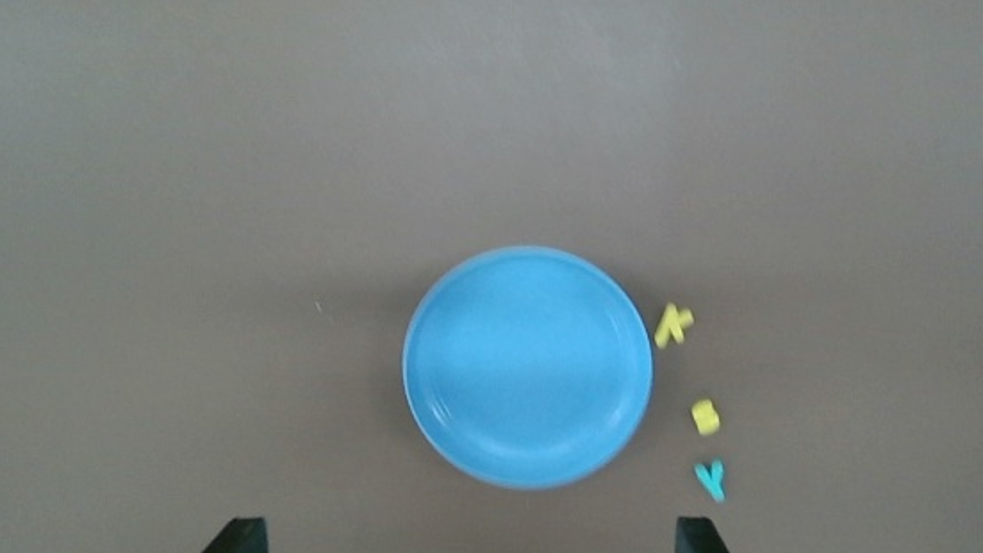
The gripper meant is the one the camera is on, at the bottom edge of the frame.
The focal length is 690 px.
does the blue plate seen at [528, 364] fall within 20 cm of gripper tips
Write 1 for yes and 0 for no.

0

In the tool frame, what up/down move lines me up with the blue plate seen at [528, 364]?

5.0 cm down

